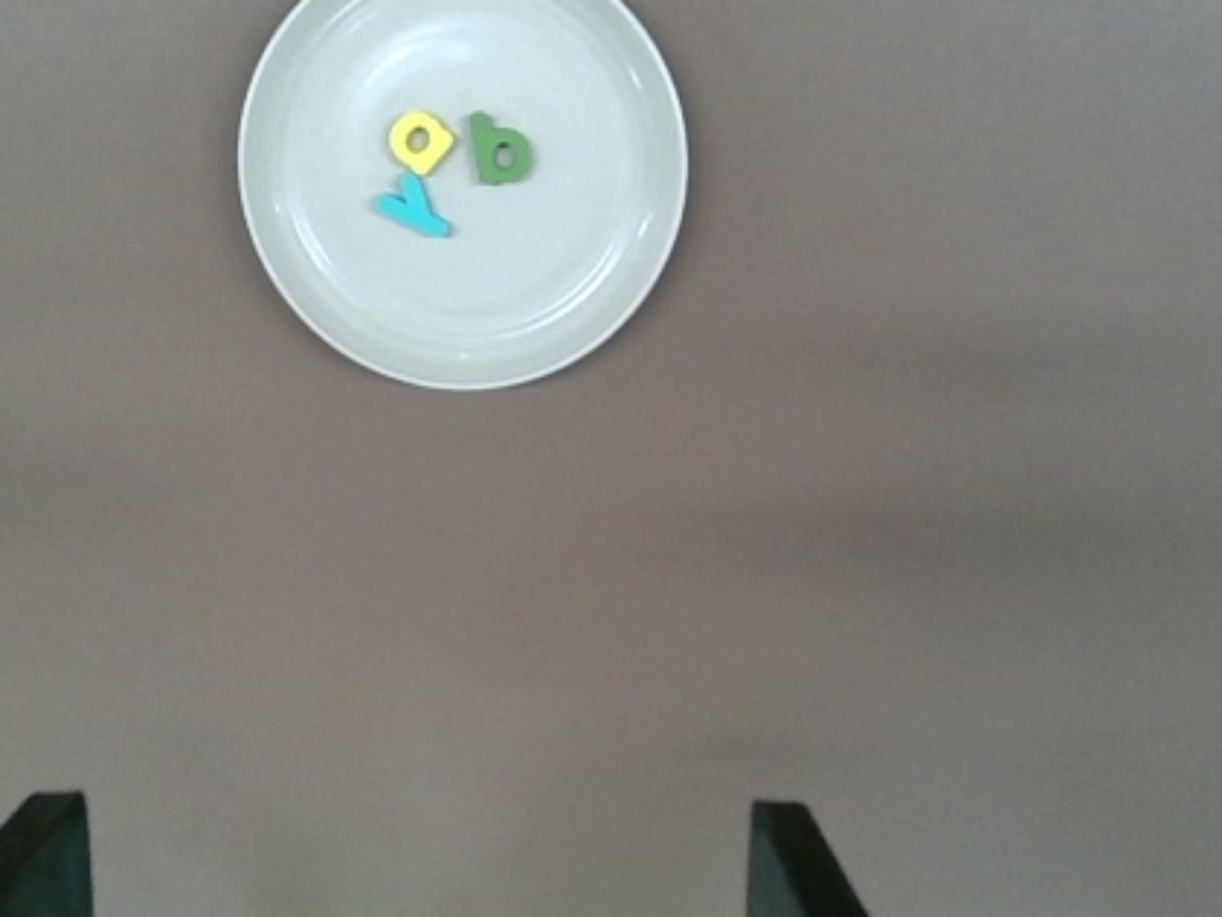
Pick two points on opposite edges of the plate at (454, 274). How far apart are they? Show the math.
Actual size ≈ 19.7 cm
Edge pixels: (239, 161), (686, 161)
Size in pixels = 686 - 239 = 447 px
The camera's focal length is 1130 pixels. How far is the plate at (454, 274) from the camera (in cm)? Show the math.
Depth = focal length · actual size / size in pixels = 1130 · 19.7 / 447 = 49.8 cm
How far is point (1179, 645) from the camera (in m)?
0.58
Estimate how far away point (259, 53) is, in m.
0.51
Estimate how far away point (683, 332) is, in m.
0.54
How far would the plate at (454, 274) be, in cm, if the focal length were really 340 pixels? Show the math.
Depth = focal length · actual size / size in pixels = 340 · 19.7 / 447 = 15.0 cm
